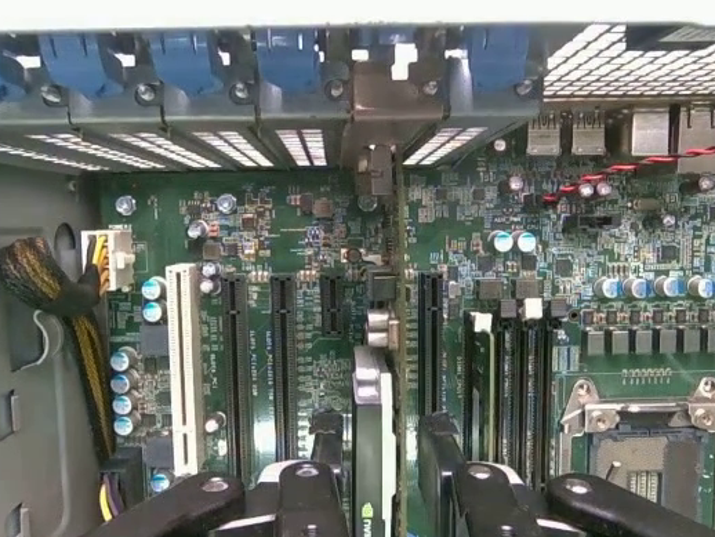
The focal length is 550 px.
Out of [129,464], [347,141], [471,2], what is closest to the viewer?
[471,2]

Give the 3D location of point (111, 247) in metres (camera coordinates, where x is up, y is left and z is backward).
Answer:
(0.008, 0.093, -0.203)

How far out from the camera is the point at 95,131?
0.127 metres

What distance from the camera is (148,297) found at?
0.724 ft

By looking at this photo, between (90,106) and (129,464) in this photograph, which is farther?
(129,464)

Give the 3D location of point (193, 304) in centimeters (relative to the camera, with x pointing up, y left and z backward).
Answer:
(-1.5, 6.6, -22.0)

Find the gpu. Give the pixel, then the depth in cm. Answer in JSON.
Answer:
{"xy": [373, 441], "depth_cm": 16.3}

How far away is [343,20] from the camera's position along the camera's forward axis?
0.251 ft

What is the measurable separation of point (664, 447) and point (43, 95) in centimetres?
26.5

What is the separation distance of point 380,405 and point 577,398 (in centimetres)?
11.8

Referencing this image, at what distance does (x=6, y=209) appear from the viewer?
0.562ft

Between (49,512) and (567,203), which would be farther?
(567,203)

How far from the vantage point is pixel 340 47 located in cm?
11.5

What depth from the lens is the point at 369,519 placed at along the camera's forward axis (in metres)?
0.165

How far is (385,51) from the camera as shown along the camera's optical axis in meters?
0.116

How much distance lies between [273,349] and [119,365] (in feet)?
0.209

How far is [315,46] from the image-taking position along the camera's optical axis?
10.6 cm

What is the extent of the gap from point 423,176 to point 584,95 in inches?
2.68
